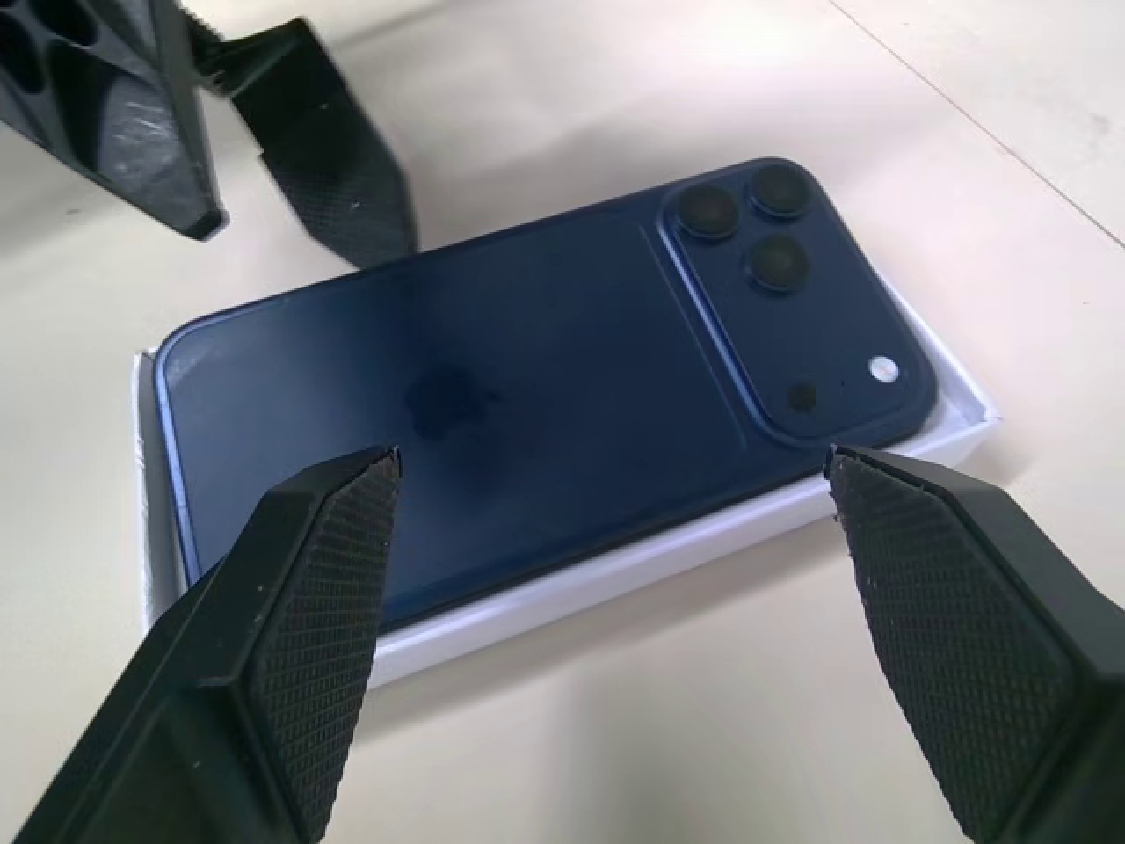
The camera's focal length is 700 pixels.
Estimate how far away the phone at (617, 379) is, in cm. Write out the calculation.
Actual size ≈ 15.9 cm
Edges: (176, 508), (889, 300)
Size in pixels = √((889 - 176)² + (508 - 300)²) = 743 px
Distance from the camera = focal length · actual size / size in pixels = 700 · 15.9 / 743 = 15.0 cm
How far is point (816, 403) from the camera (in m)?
0.146
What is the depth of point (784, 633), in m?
0.140
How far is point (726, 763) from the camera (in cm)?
12.9
